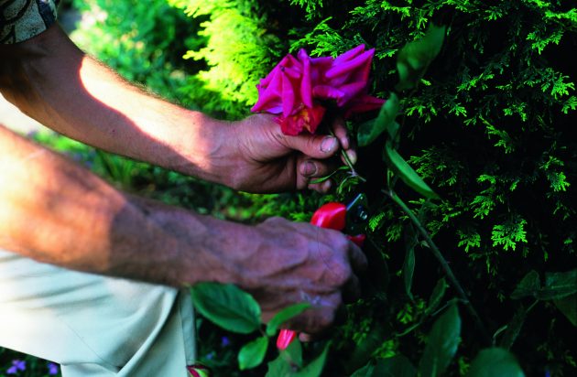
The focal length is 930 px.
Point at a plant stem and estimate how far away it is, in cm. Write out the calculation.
Location: (442, 265)
Edge pixels: (391, 190), (490, 342)
Size in the image = √((490 − 391)² + (342 − 190)²) = 181 px
Actual size ≈ 18.9 cm
Distance from the camera = focal length × actual size / size in the image = 930 × 18.9 / 181 = 97.1 cm
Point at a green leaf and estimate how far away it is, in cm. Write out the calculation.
Location: (409, 262)
Edge pixels: (408, 296), (411, 226)
Size in the image = √((411 − 408)² + (296 − 226)²) = 70 px
Actual size ≈ 7.3 cm
Distance from the camera = focal length × actual size / size in the image = 930 × 7.3 / 70 = 97.0 cm
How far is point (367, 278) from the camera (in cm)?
101.7
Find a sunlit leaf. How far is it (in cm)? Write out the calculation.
Location: (227, 306)
Edge pixels: (190, 288), (259, 323)
Size in the image = √((259 − 190)² + (323 − 288)²) = 77 px
Actual size ≈ 6.9 cm
Distance from the camera = focal length × actual size / size in the image = 930 × 6.9 / 77 = 83.3 cm
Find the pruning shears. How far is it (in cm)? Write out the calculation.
Location: (337, 222)
Edge pixels: (278, 349), (361, 193)
Size in the image = √((361 − 278)² + (349 − 193)²) = 177 px
Actual size ≈ 19.3 cm
Distance from the camera = focal length × actual size / size in the image = 930 × 19.3 / 177 = 101.4 cm
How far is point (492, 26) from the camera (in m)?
1.197
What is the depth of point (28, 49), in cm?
131.1
